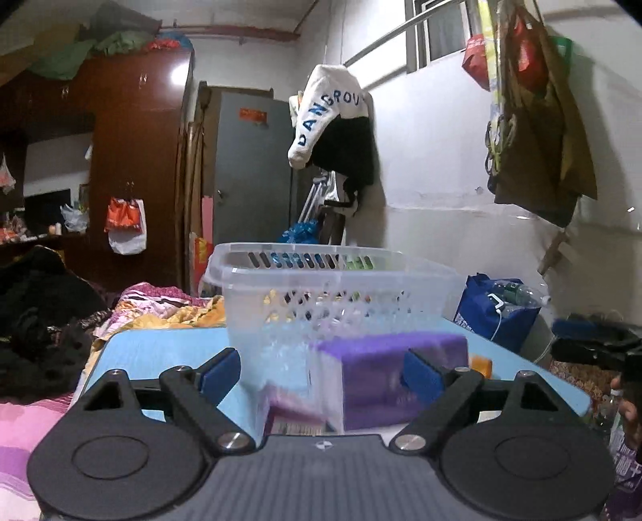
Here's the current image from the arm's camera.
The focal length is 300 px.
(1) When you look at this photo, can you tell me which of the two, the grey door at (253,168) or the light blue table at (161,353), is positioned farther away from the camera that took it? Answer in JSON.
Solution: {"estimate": "grey door"}
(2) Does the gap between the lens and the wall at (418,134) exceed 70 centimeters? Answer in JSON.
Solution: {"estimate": true}
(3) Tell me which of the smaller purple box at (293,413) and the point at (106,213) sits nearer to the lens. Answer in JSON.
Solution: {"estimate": "smaller purple box at (293,413)"}
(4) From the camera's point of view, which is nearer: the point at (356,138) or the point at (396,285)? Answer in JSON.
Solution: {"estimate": "point at (396,285)"}
